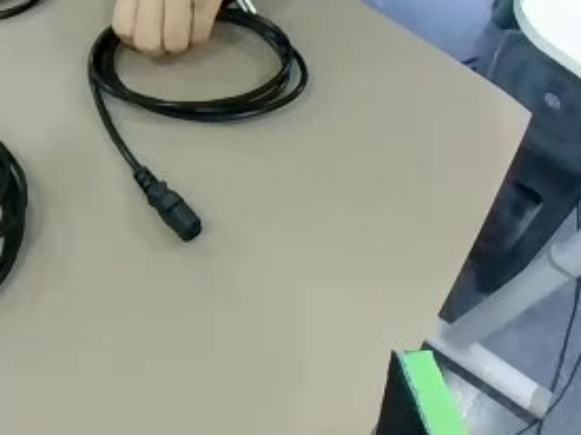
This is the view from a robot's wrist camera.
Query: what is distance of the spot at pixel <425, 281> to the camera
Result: 562mm.
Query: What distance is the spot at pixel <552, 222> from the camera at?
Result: 1357mm.
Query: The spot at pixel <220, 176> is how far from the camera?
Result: 557mm.
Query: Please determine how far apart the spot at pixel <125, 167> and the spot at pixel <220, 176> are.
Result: 70mm.
